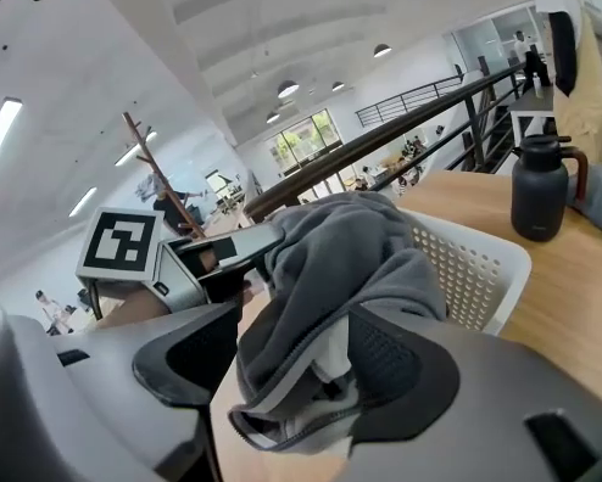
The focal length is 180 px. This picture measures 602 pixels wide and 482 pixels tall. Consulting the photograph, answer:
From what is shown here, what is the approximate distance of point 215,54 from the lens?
2.129 metres

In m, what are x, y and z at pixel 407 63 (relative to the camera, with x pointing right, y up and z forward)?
(3.160, 4.890, 3.389)

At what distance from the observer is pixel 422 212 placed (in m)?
0.558

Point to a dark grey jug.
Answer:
(540,188)

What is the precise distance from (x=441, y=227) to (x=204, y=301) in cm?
28.6

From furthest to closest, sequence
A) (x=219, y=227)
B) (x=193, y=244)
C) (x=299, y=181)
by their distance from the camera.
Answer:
(x=219, y=227), (x=299, y=181), (x=193, y=244)

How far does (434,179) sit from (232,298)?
0.845 metres

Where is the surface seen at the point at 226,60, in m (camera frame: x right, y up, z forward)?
(-1.472, 3.531, 2.423)

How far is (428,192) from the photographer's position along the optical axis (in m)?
0.610

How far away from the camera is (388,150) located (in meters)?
6.030

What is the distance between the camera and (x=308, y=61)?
3772mm

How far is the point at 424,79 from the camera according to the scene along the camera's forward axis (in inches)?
133.04

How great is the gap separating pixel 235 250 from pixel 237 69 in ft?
15.813

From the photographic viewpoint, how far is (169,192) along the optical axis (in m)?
0.776

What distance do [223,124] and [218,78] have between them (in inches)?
46.90

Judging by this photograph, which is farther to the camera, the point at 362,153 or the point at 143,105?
the point at 143,105

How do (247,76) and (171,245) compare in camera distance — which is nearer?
(171,245)

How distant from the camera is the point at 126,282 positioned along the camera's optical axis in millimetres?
104
